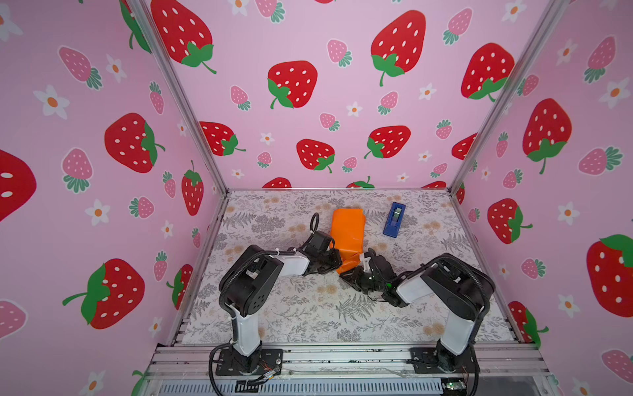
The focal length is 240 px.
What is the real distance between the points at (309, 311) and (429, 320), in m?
0.418
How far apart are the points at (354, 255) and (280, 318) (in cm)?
35.1
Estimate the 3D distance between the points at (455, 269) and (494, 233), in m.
0.553
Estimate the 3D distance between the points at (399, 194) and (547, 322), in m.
0.724
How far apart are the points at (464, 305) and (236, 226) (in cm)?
93.0
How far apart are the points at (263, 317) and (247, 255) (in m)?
0.407
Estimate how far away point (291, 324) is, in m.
0.828
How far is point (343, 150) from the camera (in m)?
1.114
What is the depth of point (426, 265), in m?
0.592
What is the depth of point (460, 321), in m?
0.550
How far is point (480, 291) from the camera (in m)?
0.499
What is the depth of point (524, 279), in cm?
81.9
